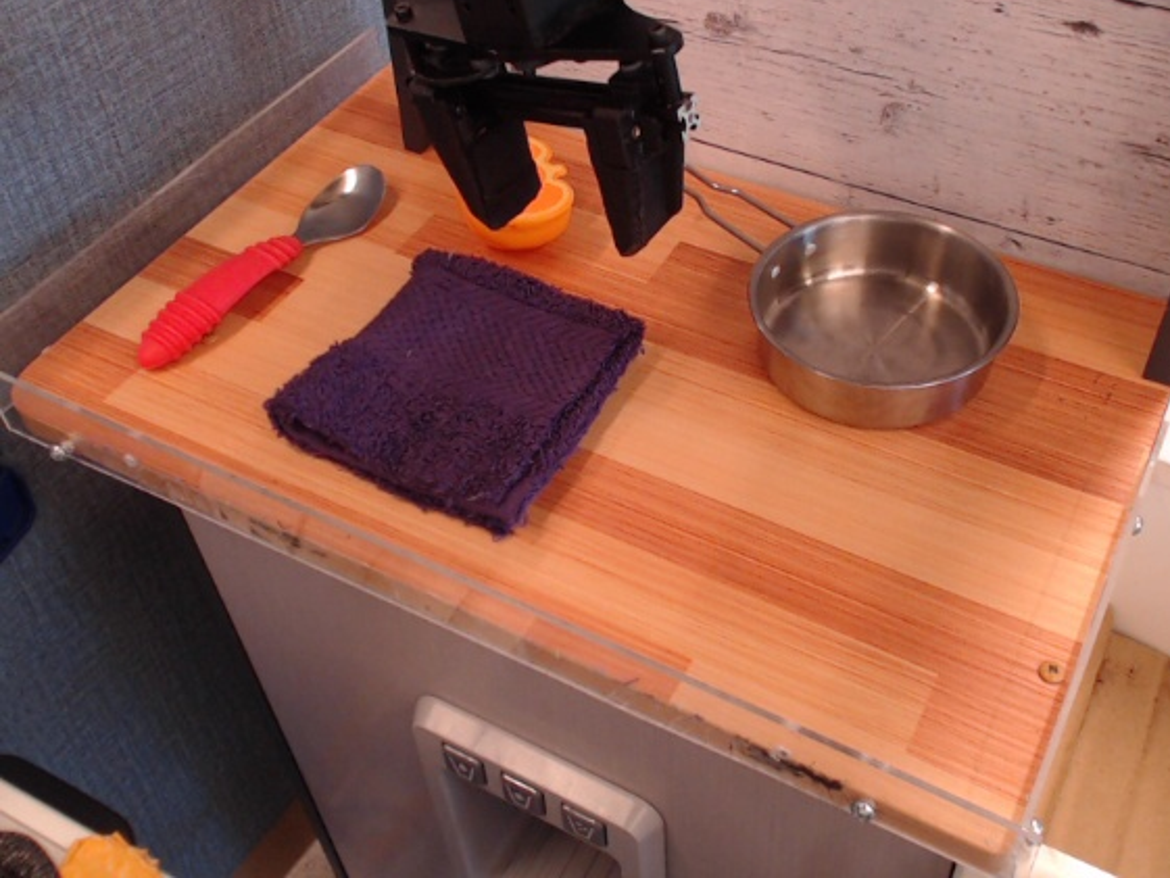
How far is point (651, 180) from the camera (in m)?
0.372
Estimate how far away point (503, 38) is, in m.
0.348
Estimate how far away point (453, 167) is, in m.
0.392
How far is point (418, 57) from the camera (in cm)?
38.5
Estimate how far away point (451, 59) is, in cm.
37.7
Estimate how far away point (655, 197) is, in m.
0.376
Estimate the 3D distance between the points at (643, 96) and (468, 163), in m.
0.070
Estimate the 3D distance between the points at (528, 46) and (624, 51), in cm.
2.9
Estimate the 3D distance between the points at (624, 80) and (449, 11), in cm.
6.9
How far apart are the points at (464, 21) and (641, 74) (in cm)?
5.2
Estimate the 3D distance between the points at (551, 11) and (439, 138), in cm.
6.3
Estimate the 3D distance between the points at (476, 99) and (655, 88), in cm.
6.3
